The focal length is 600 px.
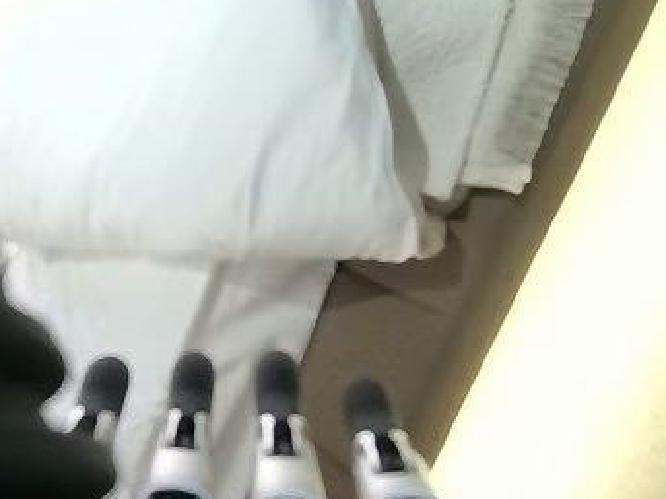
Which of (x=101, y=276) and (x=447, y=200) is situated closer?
(x=447, y=200)

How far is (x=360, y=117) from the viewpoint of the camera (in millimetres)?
597

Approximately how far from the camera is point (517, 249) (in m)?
0.682

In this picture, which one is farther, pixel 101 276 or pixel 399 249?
pixel 101 276

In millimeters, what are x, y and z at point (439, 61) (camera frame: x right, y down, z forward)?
(99, -186, 656)

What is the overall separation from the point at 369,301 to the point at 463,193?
158mm

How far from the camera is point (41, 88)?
0.891 metres

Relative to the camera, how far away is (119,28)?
780mm

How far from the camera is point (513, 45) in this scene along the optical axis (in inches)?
25.80

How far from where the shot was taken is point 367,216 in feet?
1.960

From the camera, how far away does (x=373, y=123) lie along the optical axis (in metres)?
0.599

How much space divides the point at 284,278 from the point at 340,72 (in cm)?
25.5

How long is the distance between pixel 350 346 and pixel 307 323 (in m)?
0.064

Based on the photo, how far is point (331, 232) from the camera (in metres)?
0.607

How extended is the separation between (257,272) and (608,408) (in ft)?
1.346

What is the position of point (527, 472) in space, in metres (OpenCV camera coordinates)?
(0.219, 0.264, 0.775)

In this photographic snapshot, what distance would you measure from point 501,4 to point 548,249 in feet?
0.830

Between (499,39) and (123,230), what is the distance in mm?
457

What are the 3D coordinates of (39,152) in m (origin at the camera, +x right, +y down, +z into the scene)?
(-0.445, -0.151, 0.868)

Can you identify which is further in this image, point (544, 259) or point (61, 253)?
point (61, 253)

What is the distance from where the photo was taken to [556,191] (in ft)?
2.278
